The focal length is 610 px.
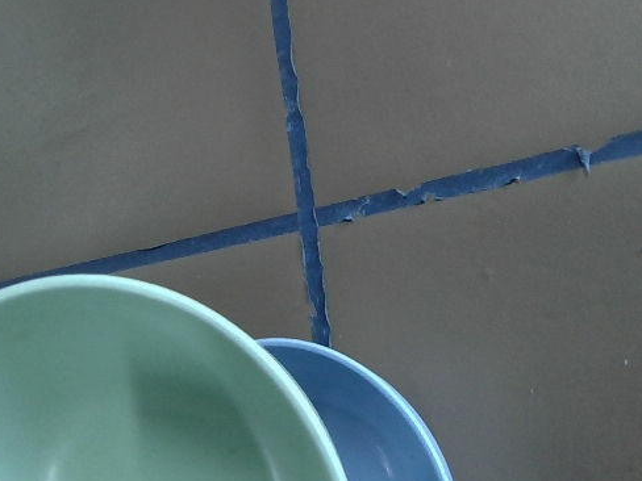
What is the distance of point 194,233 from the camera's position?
0.33 meters

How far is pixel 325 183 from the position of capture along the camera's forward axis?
0.30 metres

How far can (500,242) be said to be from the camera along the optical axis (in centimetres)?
26.7

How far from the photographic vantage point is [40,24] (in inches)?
16.30

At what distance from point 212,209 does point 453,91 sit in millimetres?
140

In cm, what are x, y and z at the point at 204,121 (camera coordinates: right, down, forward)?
(-6.6, -6.8, 34.1)

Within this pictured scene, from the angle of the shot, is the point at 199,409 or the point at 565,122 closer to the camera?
the point at 199,409

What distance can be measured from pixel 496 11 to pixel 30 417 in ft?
0.83

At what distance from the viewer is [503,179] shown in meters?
0.27

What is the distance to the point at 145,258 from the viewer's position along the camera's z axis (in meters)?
0.34

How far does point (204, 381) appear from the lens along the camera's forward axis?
0.19 m

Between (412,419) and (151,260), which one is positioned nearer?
(412,419)

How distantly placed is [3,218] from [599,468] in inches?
14.56

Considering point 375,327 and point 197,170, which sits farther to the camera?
point 197,170

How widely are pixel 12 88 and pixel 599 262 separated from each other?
385 millimetres

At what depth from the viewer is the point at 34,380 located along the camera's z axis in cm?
18.6

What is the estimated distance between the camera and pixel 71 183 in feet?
1.24

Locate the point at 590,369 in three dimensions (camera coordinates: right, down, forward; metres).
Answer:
(0.106, 0.051, 0.247)

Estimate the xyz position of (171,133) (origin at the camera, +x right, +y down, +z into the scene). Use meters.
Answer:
(-0.087, -0.063, 0.350)

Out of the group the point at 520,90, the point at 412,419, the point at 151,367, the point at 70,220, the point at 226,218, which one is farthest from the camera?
the point at 70,220

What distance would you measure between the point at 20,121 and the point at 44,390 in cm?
28.1

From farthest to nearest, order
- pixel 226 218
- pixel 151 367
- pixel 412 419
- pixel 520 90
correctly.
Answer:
pixel 226 218
pixel 520 90
pixel 412 419
pixel 151 367

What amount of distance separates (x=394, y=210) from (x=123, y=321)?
5.78 inches
